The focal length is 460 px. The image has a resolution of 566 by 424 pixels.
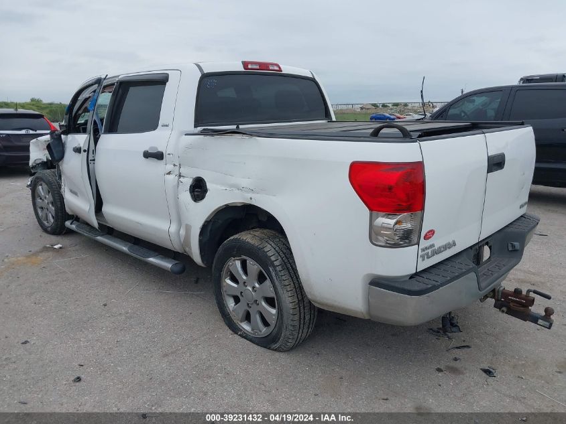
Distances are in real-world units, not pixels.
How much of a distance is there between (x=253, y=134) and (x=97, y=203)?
2452mm

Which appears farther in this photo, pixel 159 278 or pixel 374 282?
pixel 159 278

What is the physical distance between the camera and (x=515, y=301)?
298cm

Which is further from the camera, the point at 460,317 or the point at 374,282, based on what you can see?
the point at 460,317

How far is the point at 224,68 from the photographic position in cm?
386

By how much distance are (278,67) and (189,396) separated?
303 centimetres

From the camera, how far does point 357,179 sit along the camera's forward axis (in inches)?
92.9

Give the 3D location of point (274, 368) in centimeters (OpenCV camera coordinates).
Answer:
(-5, 100, 296)

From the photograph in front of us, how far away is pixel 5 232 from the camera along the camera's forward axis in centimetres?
618

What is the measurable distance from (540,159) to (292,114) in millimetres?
4569

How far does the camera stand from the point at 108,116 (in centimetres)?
435

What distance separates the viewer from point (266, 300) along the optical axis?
10.2ft

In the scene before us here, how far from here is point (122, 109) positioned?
14.1ft

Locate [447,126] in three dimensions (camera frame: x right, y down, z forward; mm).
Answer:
(1113, -576, 3122)

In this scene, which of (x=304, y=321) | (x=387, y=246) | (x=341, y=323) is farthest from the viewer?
(x=341, y=323)

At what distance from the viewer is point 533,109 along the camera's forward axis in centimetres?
704

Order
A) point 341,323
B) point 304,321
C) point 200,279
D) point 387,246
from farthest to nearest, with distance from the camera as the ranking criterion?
point 200,279 > point 341,323 > point 304,321 > point 387,246

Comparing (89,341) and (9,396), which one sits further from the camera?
(89,341)

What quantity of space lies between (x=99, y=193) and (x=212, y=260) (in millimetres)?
1711

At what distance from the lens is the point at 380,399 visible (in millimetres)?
2639

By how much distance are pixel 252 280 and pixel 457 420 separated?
146cm

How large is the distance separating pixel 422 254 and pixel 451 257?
36 centimetres

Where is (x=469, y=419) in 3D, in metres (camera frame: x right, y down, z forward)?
(0.99, 1.11, 2.45)
